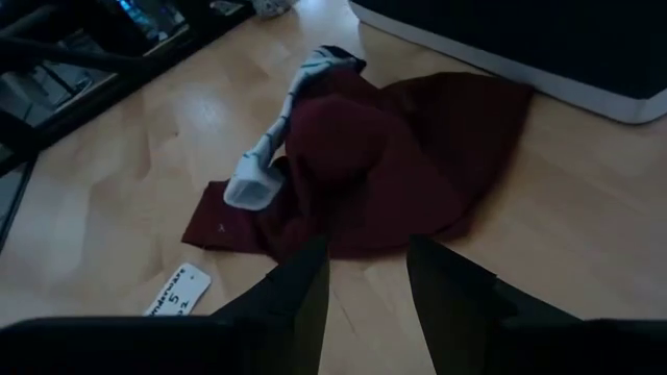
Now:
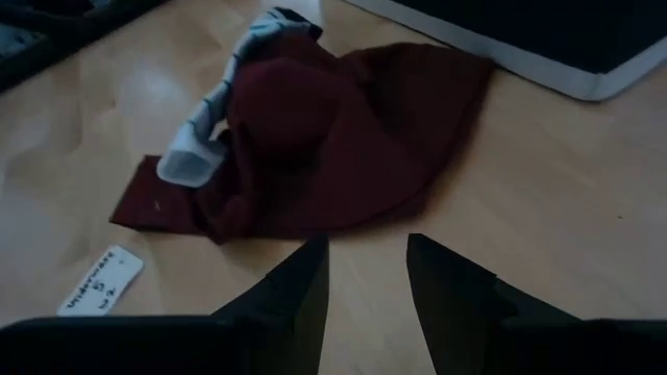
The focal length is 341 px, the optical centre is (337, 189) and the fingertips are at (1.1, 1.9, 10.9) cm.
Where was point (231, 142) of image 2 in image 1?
[290, 171]
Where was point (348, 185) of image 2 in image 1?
[397, 209]
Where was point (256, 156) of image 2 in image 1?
[312, 183]
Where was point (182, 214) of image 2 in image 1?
[246, 235]
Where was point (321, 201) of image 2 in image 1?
[372, 223]
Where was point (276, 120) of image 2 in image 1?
[330, 151]
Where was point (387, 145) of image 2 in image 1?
[431, 172]
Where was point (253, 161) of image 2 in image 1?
[309, 188]
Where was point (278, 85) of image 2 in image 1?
[331, 120]
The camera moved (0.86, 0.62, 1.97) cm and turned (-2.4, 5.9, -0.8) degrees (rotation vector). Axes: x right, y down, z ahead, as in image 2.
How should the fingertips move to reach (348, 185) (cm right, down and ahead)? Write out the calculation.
Match in image 1: (397, 209)
Lens distortion: small
Without the rotation = (397, 209) rotated by (2.4, -5.9, 0.8) degrees = (361, 195)
Shift in x = 361 - 348 = 13 px
Pixels from centre = 361 - 337 = 24 px
Depth = (focal length * move right - pixels from centre * move ahead) / shift = (341 * 0.86 - 24 * 1.97) / 13 = (293.26 - 47.28) / 13 = 245.98 / 13 = 18.9 cm
Right of the camera = (x - centre x) * depth / focal length = (348 - 337) * 18.9 / 341 = 0.6 cm
Down from the camera = (y - centre y) * depth / focal length = (185 - 189) * 18.9 / 341 = -0.2 cm
Offset = (right, down, depth) - fingertips = (0.6, -0.2, 18.9) - (1.1, 1.9, 10.9) = (-0.5, -2.1, 8.0) cm
Is that point where the fingertips would close? no
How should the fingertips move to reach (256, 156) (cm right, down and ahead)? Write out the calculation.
Match in image 1: (312, 183)
Lens distortion: small
Without the rotation = (312, 183) rotated by (2.4, -5.9, 0.8) degrees = (276, 168)
Shift in x = 276 - 256 = 20 px
Pixels from centre = 276 - 337 = -61 px
Depth = (focal length * move right - pixels from centre * move ahead) / shift = (341 * 0.86 - (-61) * 1.97) / 20 = (293.26 - (-120.17)) / 20 = 413.43 / 20 = 20.7 cm
Right of the camera = (x - centre x) * depth / focal length = (256 - 337) * 20.7 / 341 = -4.9 cm
Down from the camera = (y - centre y) * depth / focal length = (156 - 189) * 20.7 / 341 = -2.0 cm
Offset = (right, down, depth) - fingertips = (-4.9, -2.0, 20.7) - (1.1, 1.9, 10.9) = (-6.0, -3.9, 9.8) cm
Is that point where the fingertips would close? no
